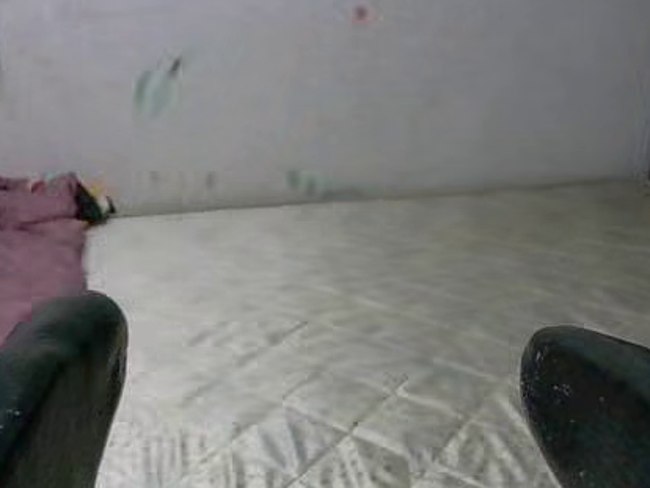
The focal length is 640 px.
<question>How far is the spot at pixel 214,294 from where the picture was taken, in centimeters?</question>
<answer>roughly 99.9 centimeters</answer>
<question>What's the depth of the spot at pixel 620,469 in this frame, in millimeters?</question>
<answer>roughly 80 millimeters</answer>
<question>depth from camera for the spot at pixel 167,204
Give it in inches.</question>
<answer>roughly 53.8 inches</answer>
